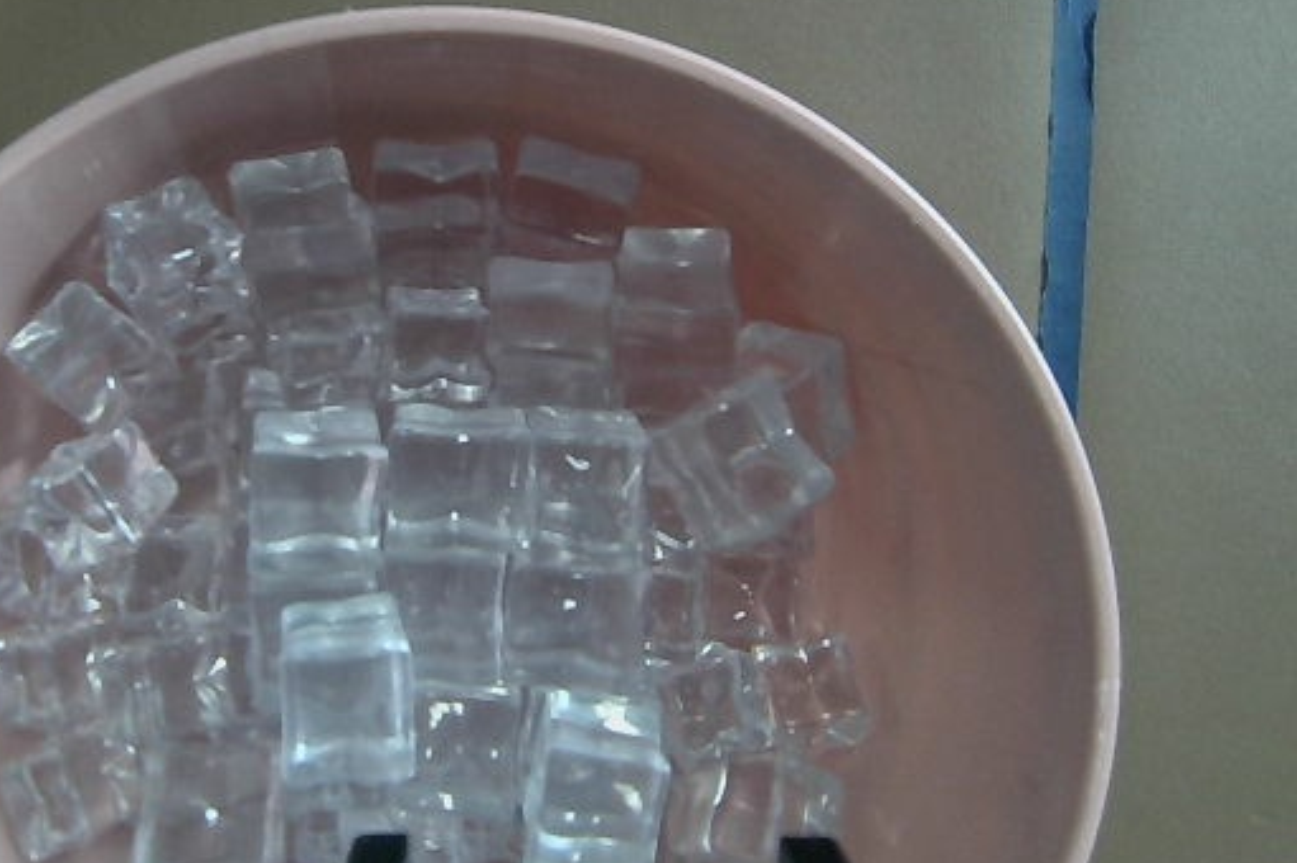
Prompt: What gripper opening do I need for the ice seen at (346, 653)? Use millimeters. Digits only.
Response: 23

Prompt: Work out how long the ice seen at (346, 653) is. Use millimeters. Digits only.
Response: 34

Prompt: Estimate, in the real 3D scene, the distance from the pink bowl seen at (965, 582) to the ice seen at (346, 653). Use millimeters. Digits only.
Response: 109

